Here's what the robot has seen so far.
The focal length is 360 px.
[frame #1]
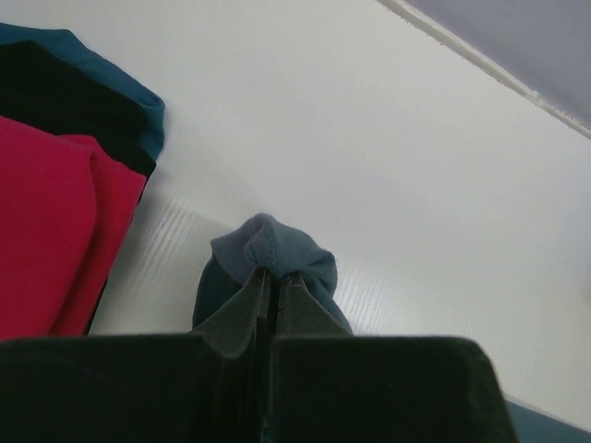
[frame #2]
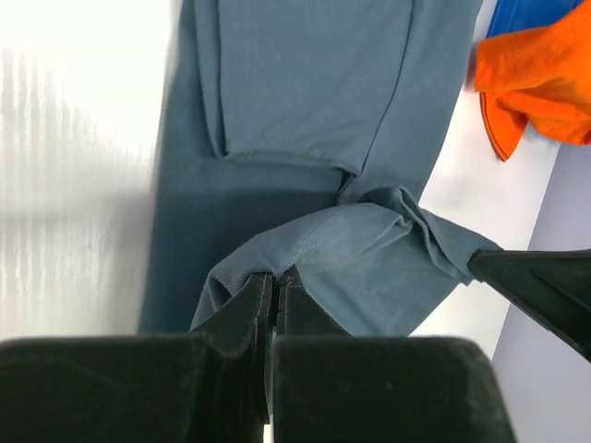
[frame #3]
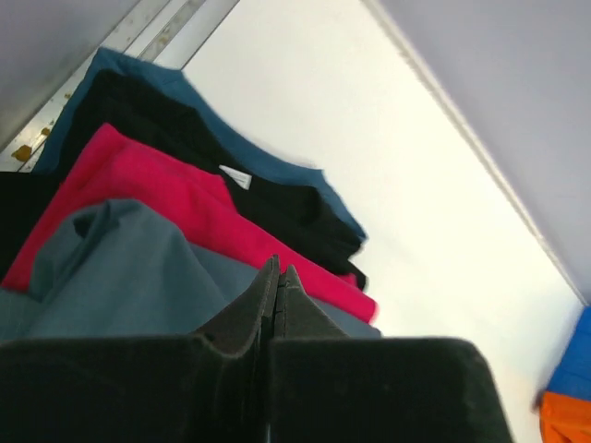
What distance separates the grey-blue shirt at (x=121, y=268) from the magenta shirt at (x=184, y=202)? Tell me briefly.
Around 55 mm.
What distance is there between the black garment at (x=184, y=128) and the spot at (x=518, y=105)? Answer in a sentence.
My estimate is 362 mm.
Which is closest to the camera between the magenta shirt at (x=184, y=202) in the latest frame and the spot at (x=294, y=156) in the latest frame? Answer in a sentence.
It's the magenta shirt at (x=184, y=202) in the latest frame.
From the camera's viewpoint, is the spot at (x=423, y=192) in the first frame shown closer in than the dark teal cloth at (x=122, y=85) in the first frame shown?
No
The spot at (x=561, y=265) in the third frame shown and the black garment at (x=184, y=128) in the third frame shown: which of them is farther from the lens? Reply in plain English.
The spot at (x=561, y=265) in the third frame shown, by depth.
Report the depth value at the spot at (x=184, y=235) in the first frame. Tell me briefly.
279 mm from the camera.
